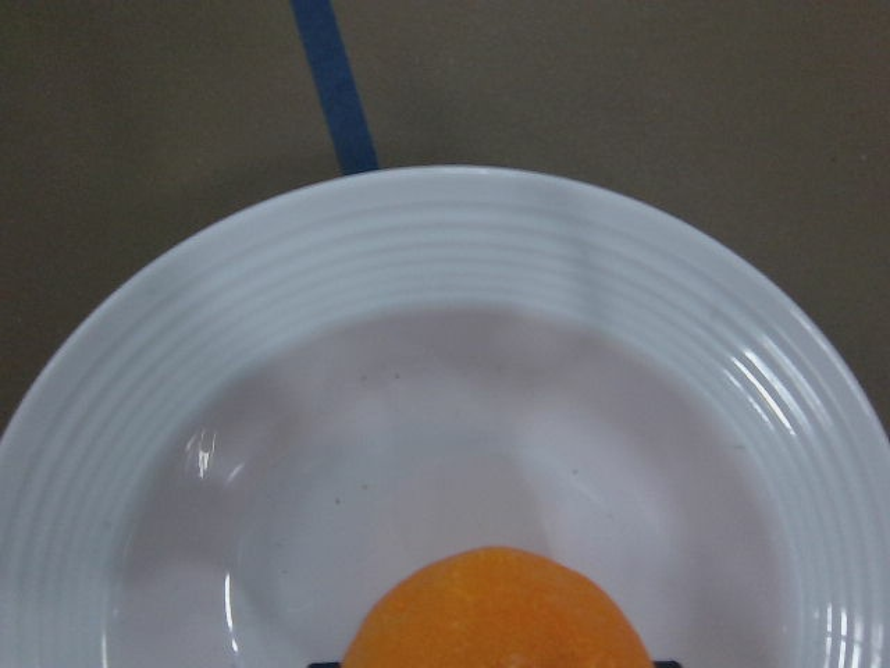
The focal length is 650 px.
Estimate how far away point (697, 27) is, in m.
0.167
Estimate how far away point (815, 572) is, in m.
0.153
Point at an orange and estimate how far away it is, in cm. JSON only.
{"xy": [494, 613], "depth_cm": 13.5}
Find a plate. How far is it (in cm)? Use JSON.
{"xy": [459, 279], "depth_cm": 15.2}
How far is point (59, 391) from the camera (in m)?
0.138
